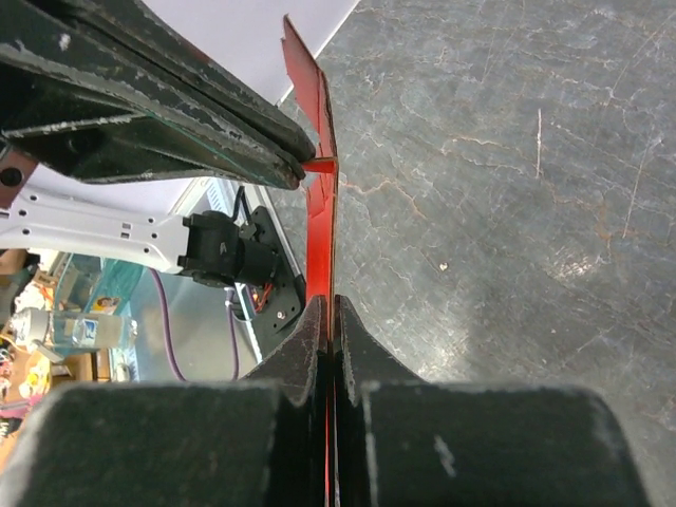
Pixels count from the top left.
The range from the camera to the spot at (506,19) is 43 cm.
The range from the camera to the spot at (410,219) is 46 cm.
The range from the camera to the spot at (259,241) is 62 cm.
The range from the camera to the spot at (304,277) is 56 cm.
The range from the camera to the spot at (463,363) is 39 cm.
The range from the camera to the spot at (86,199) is 75 cm.
